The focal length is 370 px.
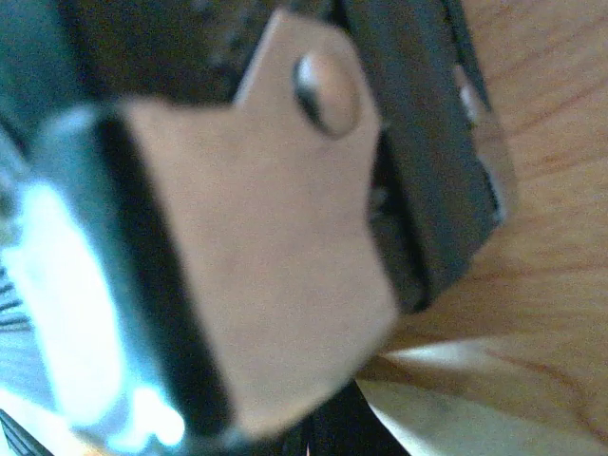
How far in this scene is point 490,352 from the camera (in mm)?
69

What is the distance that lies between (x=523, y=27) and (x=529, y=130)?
0.050ft

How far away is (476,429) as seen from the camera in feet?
0.244

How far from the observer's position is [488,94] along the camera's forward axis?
0.060m

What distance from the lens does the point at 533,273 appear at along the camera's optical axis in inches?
2.43

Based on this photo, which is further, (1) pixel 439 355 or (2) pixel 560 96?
(1) pixel 439 355

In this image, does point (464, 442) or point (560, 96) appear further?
point (464, 442)

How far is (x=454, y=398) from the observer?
76 mm

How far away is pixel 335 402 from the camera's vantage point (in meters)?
0.061

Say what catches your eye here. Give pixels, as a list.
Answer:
- rivet (329,93)

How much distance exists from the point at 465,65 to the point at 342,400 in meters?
0.058

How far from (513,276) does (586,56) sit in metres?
0.035

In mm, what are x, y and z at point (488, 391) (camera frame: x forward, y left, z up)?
(71, -35, -32)

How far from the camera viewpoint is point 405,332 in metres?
0.080

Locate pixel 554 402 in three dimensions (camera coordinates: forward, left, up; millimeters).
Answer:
(64, -43, -30)

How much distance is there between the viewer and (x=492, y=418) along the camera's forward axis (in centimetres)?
7.2
